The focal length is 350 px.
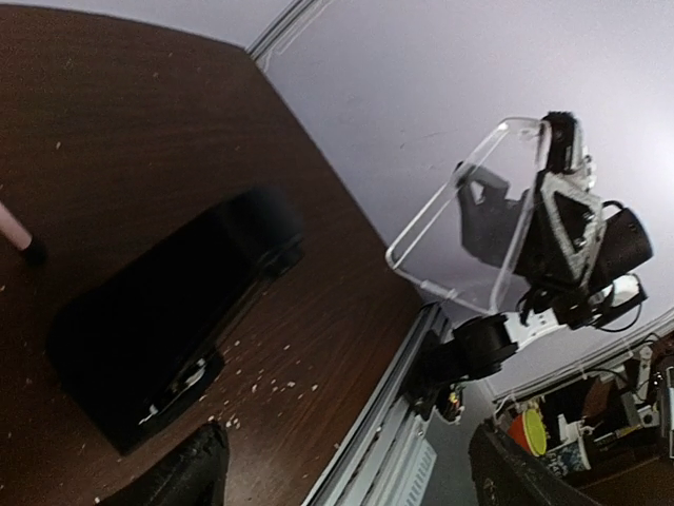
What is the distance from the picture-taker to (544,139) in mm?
197

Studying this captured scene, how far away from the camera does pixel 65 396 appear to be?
0.178 metres

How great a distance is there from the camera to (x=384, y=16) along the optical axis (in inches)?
24.42

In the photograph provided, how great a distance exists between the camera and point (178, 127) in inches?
15.95

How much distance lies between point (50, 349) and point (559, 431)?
4.678 ft

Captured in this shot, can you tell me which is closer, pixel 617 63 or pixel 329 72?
pixel 617 63

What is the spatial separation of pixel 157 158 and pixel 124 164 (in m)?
0.048

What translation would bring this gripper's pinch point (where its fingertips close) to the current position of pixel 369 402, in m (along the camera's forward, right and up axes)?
(0.328, 0.026, -0.122)

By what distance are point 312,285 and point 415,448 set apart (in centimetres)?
26.4

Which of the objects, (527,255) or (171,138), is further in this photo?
(171,138)

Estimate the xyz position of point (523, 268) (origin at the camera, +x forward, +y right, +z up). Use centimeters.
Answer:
(24.4, 13.2, -0.4)

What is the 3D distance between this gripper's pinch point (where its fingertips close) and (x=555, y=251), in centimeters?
17.9

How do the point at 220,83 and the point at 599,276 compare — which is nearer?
the point at 599,276

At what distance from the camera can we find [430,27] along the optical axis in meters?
0.594

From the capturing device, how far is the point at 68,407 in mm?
176

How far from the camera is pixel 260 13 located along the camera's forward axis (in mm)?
626

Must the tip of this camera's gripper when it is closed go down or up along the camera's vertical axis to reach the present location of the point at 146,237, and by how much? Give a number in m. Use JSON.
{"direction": "up", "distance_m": 0.076}

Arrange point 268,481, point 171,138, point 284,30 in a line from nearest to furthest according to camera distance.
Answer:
point 268,481
point 171,138
point 284,30

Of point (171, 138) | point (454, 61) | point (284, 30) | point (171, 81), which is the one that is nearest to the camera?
point (171, 138)

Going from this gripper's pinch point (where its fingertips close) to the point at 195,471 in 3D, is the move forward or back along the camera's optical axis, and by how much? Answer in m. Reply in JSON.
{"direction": "back", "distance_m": 0.022}

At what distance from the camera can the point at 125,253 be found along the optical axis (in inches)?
10.70

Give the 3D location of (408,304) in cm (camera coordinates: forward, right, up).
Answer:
(64.1, 11.1, -7.5)

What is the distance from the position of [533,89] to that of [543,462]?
782 mm

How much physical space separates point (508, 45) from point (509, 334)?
0.531m

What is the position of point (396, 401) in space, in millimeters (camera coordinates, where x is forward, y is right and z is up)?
(463, 68, -190)

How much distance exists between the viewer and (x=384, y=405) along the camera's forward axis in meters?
0.440

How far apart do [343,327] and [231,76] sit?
1.632ft
